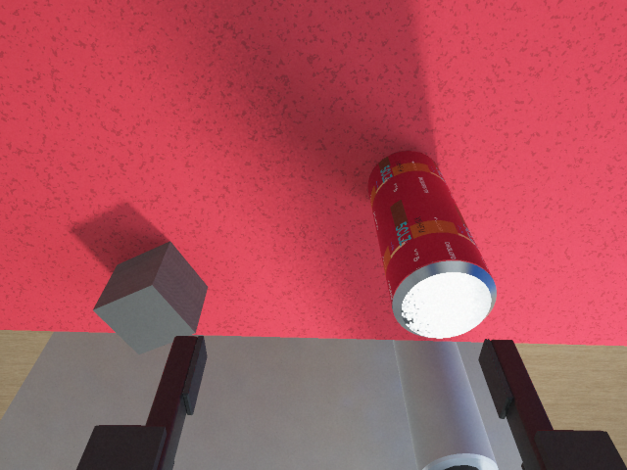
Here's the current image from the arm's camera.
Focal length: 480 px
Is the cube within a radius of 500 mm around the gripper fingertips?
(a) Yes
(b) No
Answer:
a
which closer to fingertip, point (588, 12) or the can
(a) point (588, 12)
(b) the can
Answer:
b
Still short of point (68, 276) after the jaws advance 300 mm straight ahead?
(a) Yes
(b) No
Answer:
b
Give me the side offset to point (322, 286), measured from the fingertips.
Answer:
Left by 3 mm
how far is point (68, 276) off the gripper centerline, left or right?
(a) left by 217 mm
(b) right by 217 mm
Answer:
a
